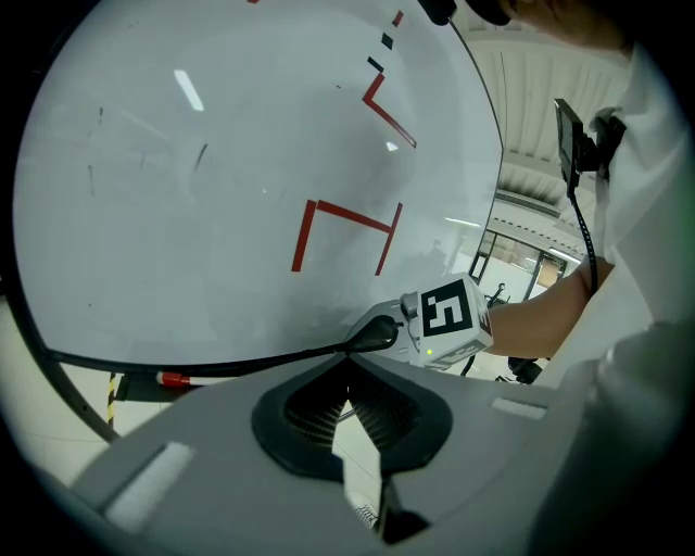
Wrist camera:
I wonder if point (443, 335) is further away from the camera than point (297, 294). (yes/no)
No
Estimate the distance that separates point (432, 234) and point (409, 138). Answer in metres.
0.203 metres
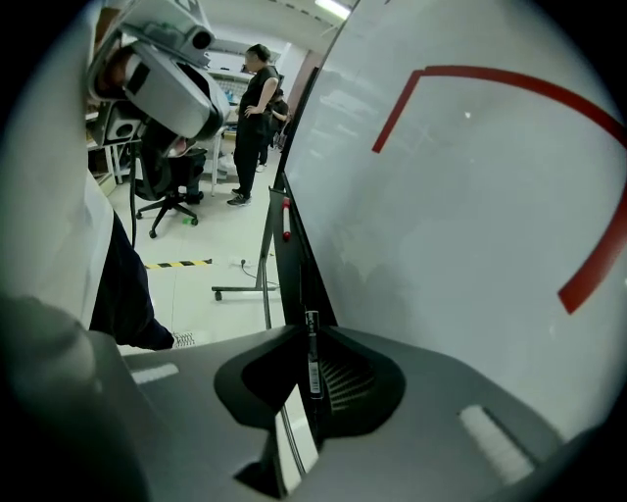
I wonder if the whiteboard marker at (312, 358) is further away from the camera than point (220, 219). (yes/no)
No
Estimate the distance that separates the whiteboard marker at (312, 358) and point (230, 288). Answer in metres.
0.860 metres
